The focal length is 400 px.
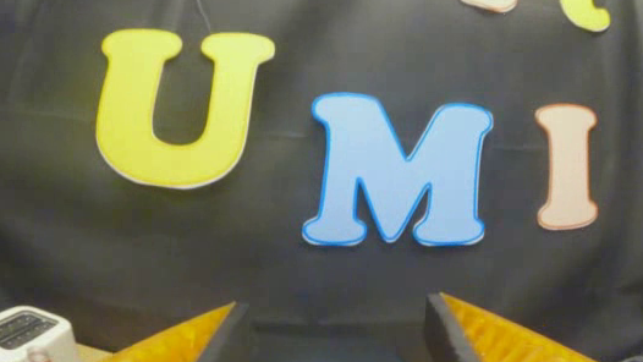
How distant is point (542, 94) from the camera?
0.761m

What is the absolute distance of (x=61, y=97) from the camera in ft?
2.150

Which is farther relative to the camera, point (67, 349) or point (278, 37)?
point (278, 37)

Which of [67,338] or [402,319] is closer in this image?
[67,338]

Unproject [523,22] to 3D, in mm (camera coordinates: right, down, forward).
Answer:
(474, -402, 749)

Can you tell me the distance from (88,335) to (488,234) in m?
0.874

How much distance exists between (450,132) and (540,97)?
255mm

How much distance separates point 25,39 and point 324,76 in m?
0.693

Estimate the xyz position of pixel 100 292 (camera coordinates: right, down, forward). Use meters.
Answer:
(-0.437, 0.270, 0.669)

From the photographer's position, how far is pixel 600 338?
2.510 feet

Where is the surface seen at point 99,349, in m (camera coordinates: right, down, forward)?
(-0.469, 0.429, 0.671)

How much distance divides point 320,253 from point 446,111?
0.401 m

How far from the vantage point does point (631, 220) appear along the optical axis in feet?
2.484

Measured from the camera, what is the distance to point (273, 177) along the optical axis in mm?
712

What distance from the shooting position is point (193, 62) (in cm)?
70.0

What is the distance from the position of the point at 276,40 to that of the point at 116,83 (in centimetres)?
33.6

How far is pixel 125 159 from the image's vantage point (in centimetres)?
67.0

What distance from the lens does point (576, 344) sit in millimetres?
763

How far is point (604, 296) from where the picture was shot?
76.7cm

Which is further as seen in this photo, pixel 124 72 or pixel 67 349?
pixel 124 72

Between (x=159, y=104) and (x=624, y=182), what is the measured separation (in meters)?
1.088
